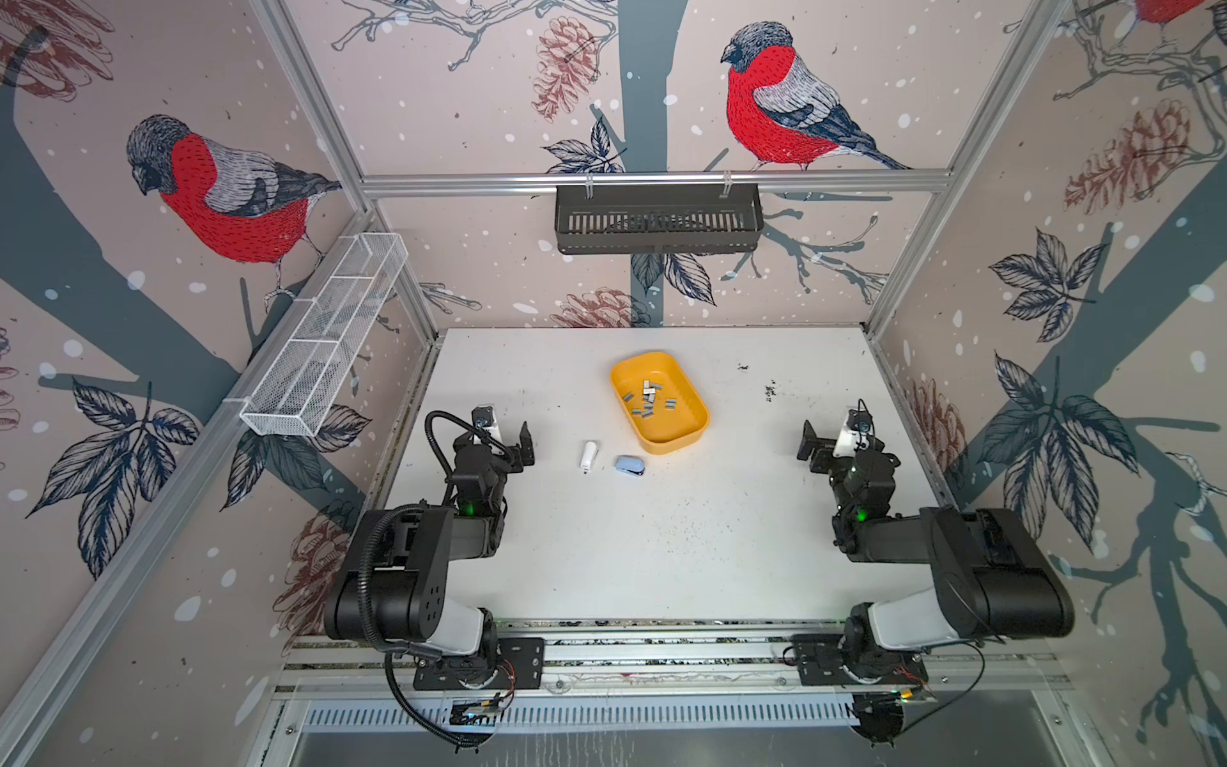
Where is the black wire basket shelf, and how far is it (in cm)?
(607, 222), 108.0 cm
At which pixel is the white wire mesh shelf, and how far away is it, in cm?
(295, 391), 71.9 cm
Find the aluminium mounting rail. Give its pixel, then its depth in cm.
(715, 674), 74.3 cm
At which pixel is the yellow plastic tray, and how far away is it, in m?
(664, 410), 1.072 m
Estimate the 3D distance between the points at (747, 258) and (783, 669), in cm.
84.1
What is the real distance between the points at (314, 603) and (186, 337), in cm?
50.9
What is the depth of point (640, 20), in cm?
77.2
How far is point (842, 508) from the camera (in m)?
0.75
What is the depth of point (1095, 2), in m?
0.66
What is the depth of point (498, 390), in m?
1.12
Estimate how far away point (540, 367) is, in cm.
116.4
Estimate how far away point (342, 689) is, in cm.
73.6
